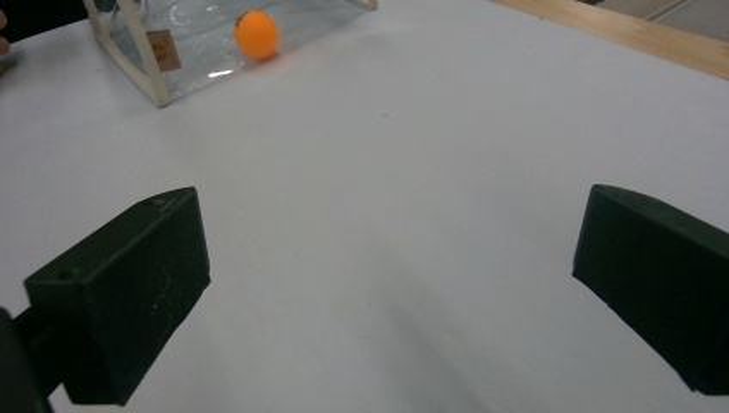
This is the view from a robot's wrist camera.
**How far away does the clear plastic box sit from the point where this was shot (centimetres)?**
30.4

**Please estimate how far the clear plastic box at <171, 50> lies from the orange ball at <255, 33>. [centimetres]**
7.3

